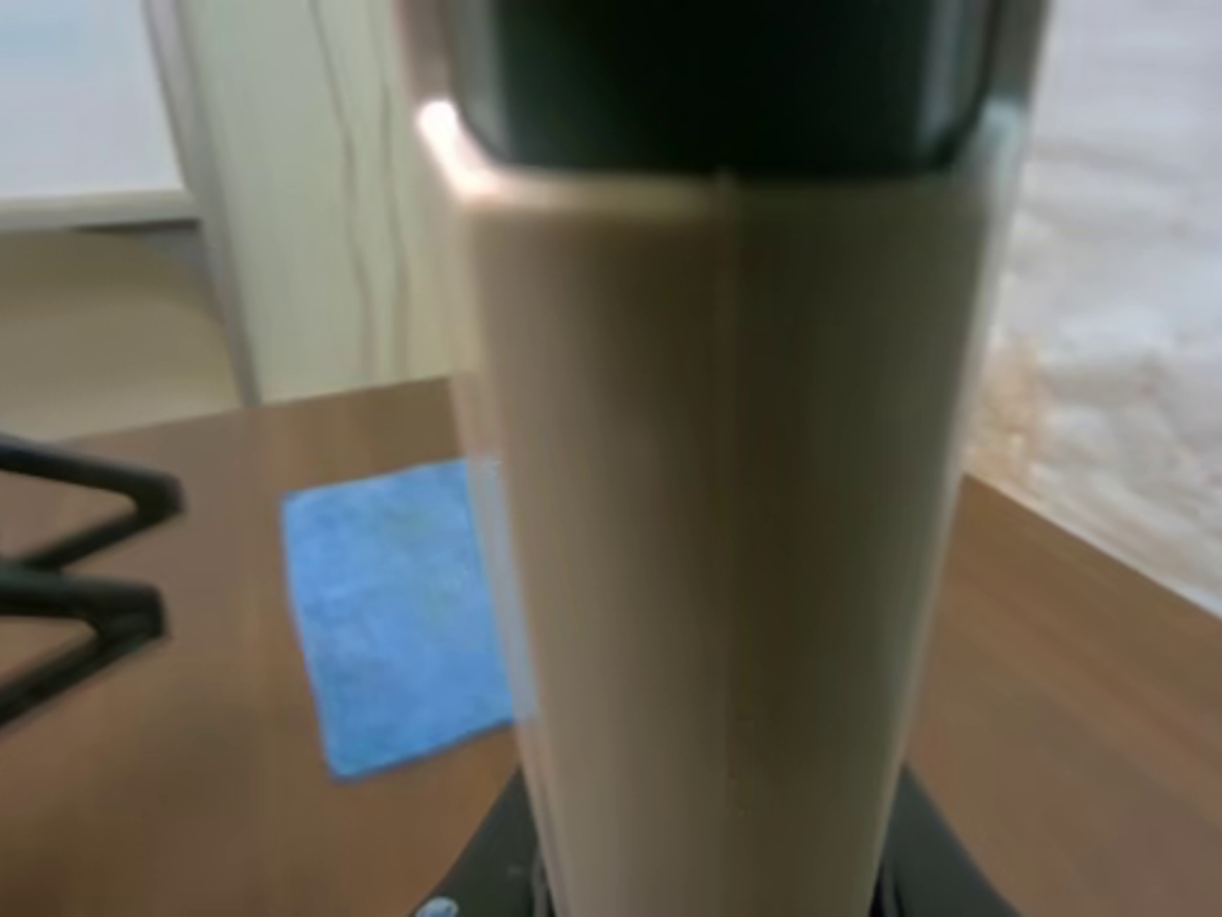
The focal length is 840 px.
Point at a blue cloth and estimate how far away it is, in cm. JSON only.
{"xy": [385, 564], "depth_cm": 54.3}
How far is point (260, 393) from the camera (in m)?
1.448
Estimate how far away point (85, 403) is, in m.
1.290
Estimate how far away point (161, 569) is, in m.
0.539
